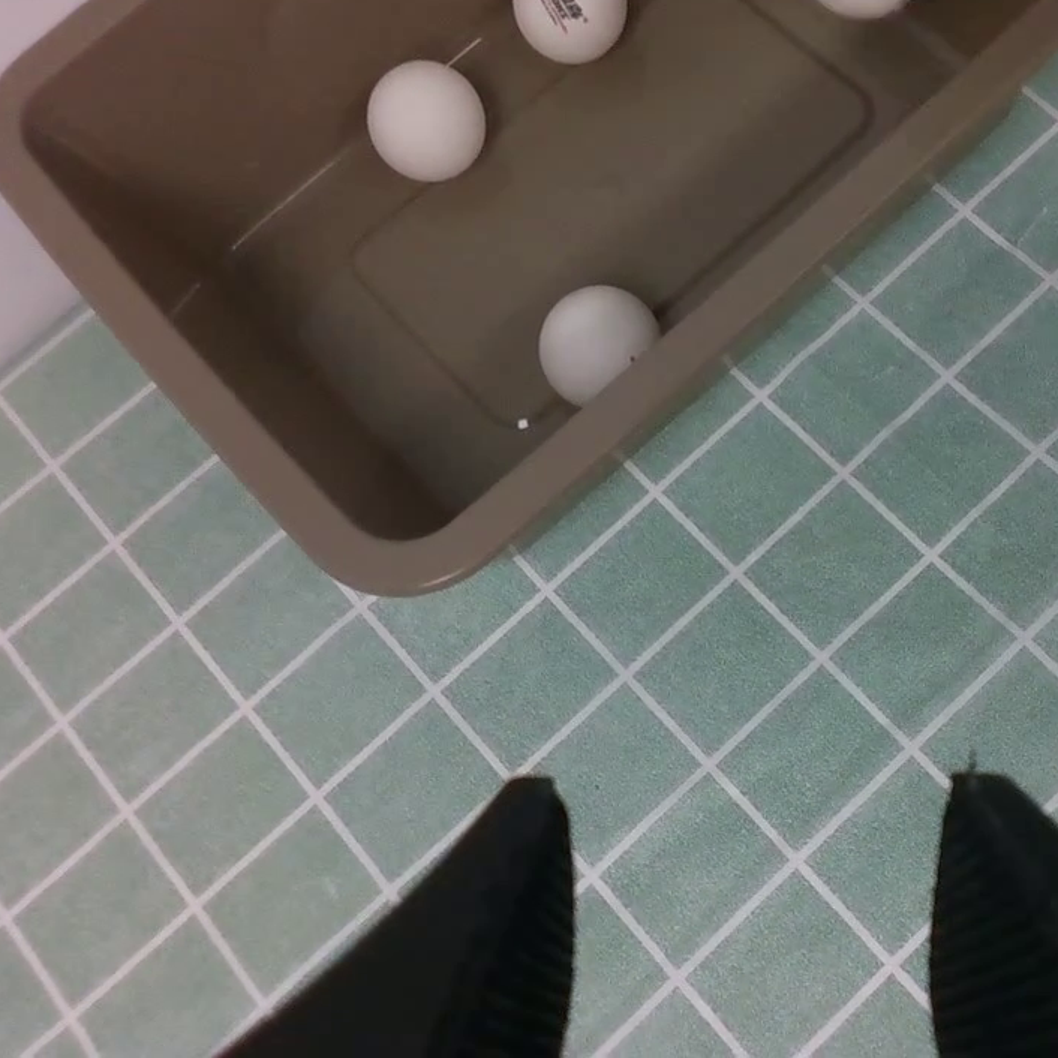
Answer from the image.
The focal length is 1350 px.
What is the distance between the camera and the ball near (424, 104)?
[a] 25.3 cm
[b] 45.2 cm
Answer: [b]
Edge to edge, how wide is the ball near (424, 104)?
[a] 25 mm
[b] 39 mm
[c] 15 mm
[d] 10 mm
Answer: [b]
